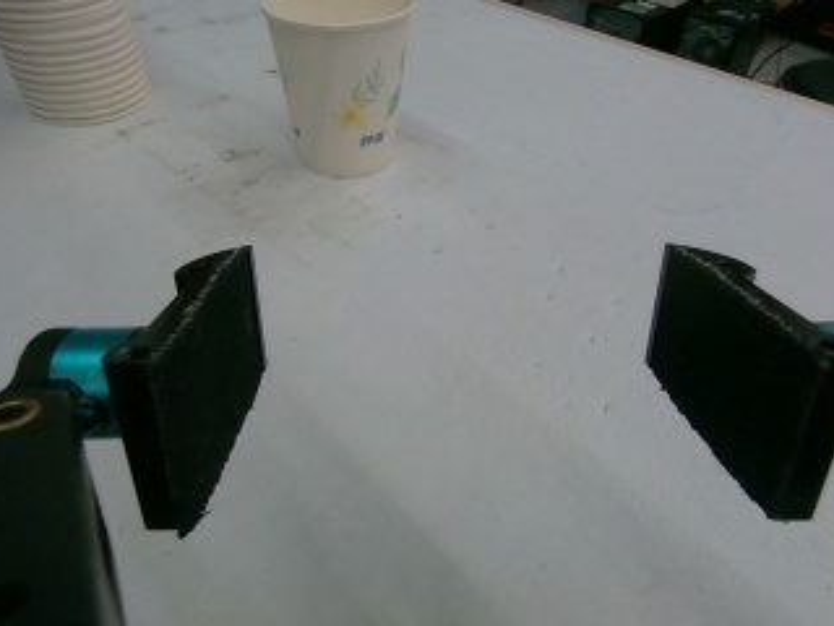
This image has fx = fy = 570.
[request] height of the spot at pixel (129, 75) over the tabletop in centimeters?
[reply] about 2.1 centimetres
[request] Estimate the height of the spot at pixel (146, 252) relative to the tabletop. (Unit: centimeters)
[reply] about 0.0 centimetres
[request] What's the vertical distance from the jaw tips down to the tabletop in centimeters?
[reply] about 8.1 centimetres
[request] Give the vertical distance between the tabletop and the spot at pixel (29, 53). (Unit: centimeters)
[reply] about 4.0 centimetres
